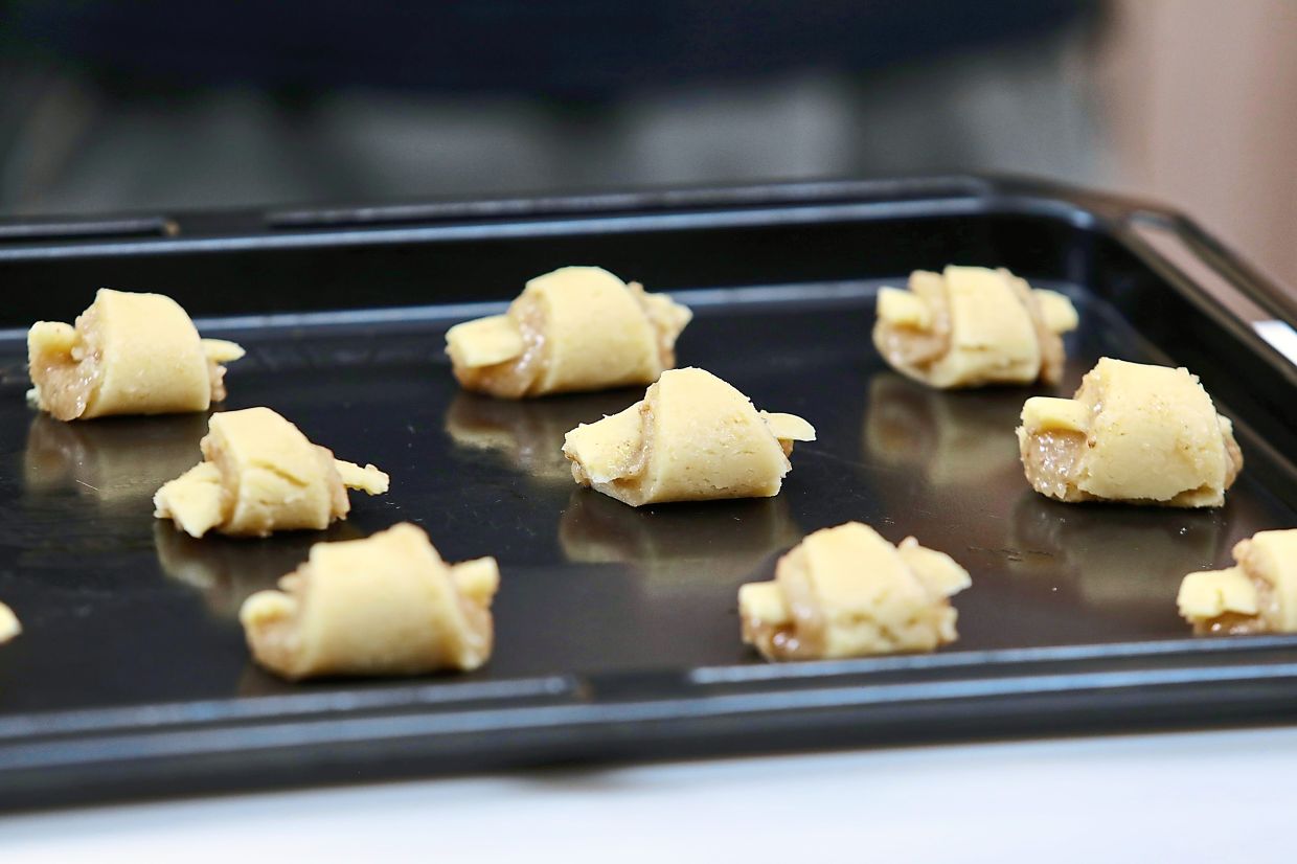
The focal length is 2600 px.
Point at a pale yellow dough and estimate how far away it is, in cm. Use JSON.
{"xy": [373, 611], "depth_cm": 53.5}
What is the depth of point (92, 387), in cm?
67.8
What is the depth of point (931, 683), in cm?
51.2
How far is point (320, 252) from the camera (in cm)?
76.1
